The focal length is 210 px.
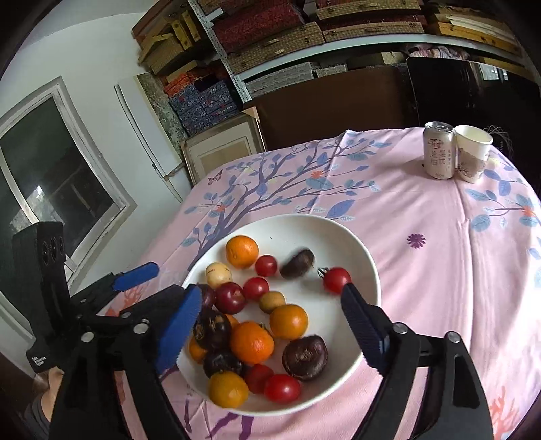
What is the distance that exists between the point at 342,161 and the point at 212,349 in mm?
415

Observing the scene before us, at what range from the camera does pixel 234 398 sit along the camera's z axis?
131 millimetres

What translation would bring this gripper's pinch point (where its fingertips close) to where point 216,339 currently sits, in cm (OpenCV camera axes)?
(-5.5, 6.8, 4.6)

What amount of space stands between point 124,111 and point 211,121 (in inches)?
25.70

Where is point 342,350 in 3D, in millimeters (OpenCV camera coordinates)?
(64, 108, 159)

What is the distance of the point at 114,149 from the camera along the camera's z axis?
38.50 inches

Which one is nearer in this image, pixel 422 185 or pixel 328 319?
pixel 328 319

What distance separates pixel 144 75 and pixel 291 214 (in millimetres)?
1652

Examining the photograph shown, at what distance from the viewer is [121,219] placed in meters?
1.089

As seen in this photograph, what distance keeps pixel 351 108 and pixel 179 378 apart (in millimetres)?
1184

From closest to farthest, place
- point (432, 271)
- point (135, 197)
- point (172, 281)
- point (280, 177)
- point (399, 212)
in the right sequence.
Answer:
1. point (432, 271)
2. point (399, 212)
3. point (172, 281)
4. point (280, 177)
5. point (135, 197)

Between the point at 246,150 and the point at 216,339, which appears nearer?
the point at 216,339

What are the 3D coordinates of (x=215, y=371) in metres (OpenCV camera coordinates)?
(-0.056, 0.139, 0.167)

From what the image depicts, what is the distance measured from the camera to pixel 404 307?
0.571 ft

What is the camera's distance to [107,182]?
1.024m

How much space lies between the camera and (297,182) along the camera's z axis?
0.429m

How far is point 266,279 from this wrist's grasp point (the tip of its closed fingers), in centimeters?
14.3

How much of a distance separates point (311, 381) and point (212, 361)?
0.098 metres

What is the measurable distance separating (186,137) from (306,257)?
162.3cm

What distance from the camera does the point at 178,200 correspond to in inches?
57.54

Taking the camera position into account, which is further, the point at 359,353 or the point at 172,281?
the point at 172,281

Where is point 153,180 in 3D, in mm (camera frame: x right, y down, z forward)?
(-829, -353, 1262)

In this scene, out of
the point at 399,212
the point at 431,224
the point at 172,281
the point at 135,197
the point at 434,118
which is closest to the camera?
the point at 431,224

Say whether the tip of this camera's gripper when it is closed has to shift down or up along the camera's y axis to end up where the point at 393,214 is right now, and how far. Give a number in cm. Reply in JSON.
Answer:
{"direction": "up", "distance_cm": 6.0}

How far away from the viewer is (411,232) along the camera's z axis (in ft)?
0.760

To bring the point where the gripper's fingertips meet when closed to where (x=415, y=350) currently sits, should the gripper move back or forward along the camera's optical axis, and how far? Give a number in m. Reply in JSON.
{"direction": "back", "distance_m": 0.077}

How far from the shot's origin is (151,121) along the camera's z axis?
116.2cm
